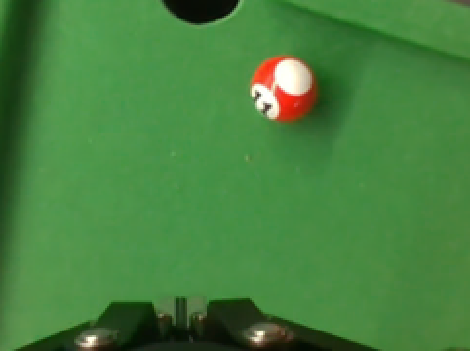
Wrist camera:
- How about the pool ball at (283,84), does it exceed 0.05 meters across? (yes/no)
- no
